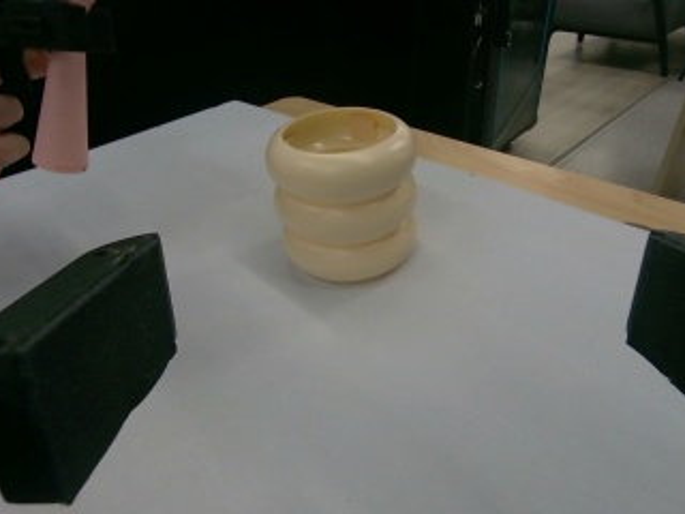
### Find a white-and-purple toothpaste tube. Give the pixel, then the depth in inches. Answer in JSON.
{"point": null, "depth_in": null}

